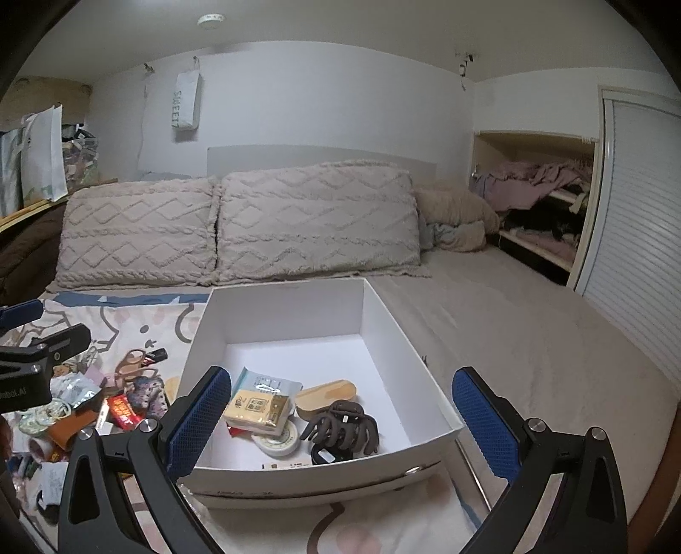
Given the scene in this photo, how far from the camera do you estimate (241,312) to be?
418 millimetres

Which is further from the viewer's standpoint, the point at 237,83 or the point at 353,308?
the point at 237,83

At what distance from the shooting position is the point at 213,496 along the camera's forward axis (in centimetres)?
16.9

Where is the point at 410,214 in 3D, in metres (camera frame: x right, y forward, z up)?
(0.228, 0.840, 0.269)

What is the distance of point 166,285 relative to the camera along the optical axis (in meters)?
0.635

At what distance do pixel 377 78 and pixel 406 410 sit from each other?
136.3 centimetres

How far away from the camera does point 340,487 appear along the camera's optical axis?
0.193 m

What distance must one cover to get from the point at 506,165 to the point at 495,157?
24.7 cm

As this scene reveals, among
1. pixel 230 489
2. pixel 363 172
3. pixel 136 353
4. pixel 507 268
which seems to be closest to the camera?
pixel 230 489

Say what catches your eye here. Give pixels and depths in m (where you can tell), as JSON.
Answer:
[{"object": "tape roll", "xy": [279, 441], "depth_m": 0.267}, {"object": "louvred door", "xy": [639, 239]}, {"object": "white box", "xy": [294, 307], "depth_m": 0.437}, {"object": "yellow packet", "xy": [258, 409], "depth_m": 0.279}]

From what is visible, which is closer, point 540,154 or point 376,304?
point 376,304

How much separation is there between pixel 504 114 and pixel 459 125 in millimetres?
291

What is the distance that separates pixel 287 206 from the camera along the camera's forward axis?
0.760 m

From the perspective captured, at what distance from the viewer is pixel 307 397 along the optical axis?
32.4cm

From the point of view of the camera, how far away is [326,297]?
44.2 cm

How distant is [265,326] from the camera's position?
44.1 centimetres

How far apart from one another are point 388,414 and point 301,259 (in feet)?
1.701

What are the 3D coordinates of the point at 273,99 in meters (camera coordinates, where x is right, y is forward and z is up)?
(-0.316, 0.927, 0.886)
